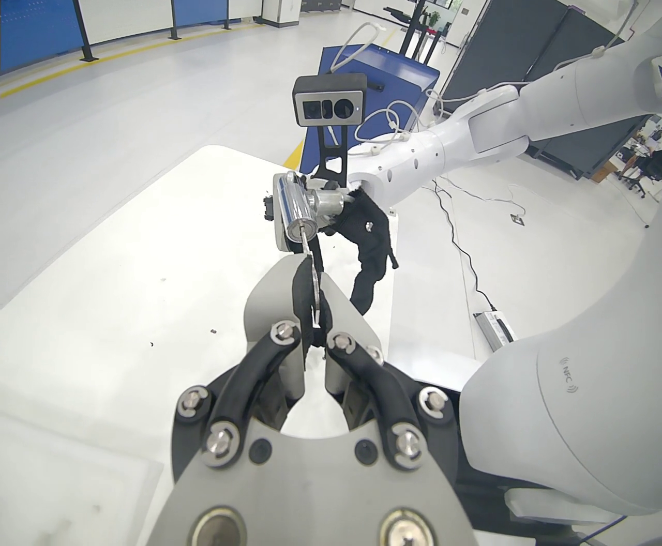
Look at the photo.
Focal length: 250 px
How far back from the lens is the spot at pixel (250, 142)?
1914 mm.

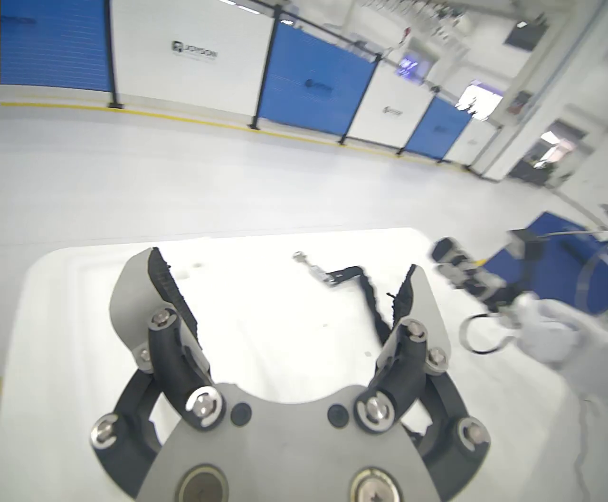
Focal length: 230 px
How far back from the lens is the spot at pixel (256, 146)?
2451 mm.

